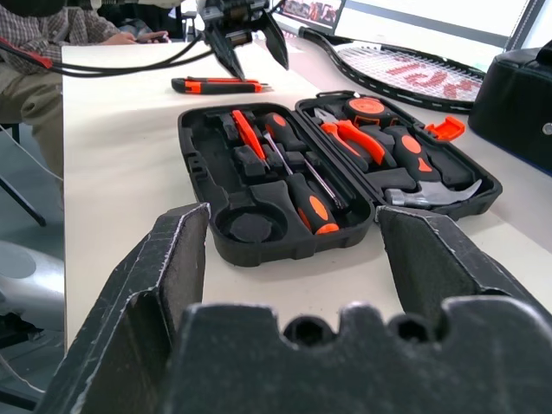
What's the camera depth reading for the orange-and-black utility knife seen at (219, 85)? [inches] 21 inches
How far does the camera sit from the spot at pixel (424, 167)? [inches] 14 inches
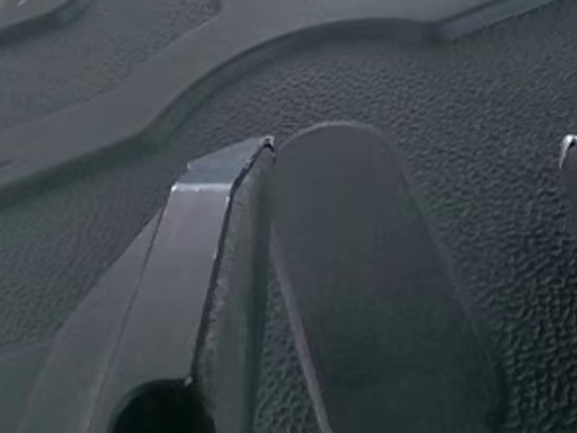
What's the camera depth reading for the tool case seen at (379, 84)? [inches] 5 inches
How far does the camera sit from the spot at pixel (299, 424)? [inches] 4 inches
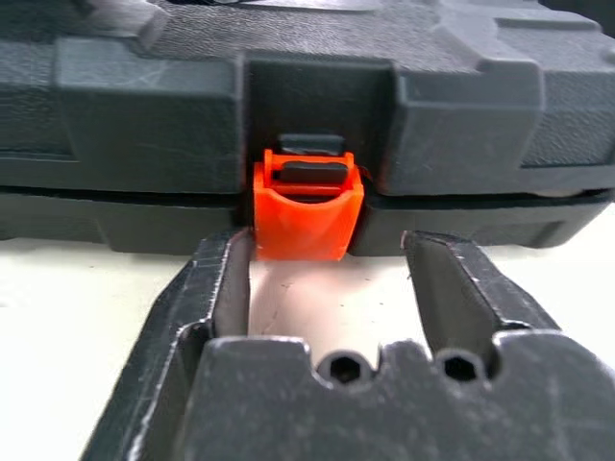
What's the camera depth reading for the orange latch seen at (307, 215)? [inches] 4 inches
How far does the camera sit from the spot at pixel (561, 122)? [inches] 3 inches
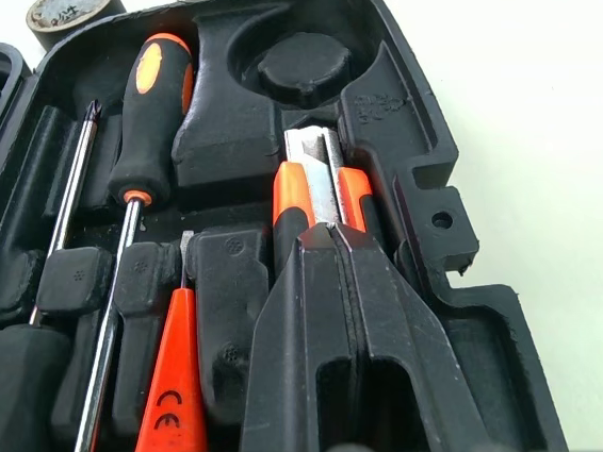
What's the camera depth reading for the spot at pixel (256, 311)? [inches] 4 inches
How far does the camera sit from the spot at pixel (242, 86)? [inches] 6 inches
